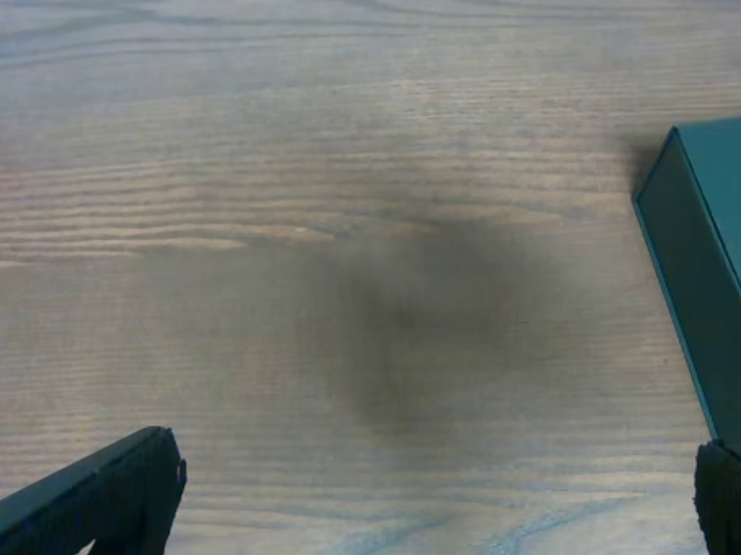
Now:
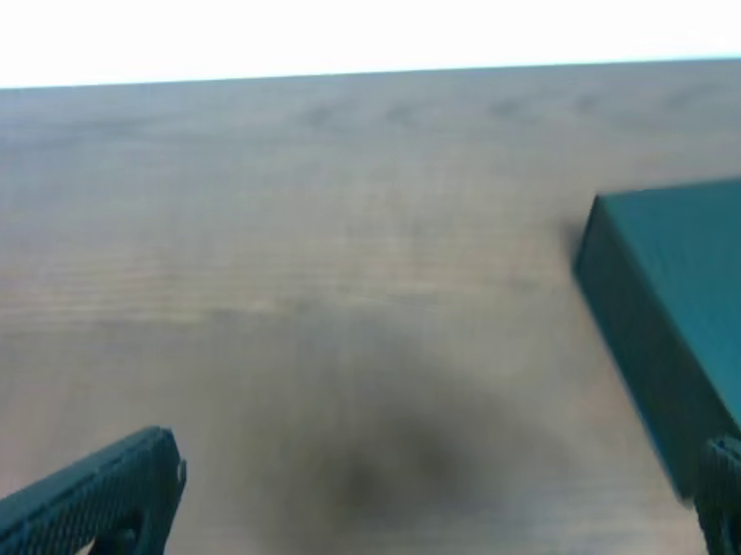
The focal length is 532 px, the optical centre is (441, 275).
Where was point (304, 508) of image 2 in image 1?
[353, 447]
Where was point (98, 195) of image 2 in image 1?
[117, 95]
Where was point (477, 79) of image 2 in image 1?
out of view
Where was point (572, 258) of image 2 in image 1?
[634, 186]
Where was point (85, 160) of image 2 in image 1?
[97, 50]
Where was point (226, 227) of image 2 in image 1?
[256, 137]
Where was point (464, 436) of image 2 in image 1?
[508, 381]
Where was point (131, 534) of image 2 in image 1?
on the gripper
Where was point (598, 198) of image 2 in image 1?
[674, 130]
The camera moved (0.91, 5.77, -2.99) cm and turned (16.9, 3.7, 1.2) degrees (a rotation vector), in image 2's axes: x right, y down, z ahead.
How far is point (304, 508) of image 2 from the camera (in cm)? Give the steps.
Same point in image 1: (353, 447)
Lens distortion: small
Without the rotation = (353, 447) rotated by (-16.9, -3.7, -1.2) degrees = (306, 652)
Disparity in y = 652 - 508 = 144 px
Pixels from centre = 652 - 275 = 377 px
Depth = (focal length * move down - pixels from centre * move ahead) / disparity = (532 * 5.77 - 377 * (-2.99)) / 144 = (3069.64 - (-1127.23)) / 144 = 4196.87 / 144 = 29.1 cm
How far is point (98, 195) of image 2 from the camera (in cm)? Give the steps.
Same point in image 1: (117, 95)
Lens distortion: small
Without the rotation = (117, 95) rotated by (-16.9, -3.7, -1.2) degrees = (84, 261)
Disparity in y = 261 - 195 = 66 px
Pixels from centre = 261 - 275 = -14 px
Depth = (focal length * move down - pixels from centre * move ahead) / disparity = (532 * 5.77 - (-14) * (-2.99)) / 66 = (3069.64 - 41.86) / 66 = 3027.78 / 66 = 45.9 cm
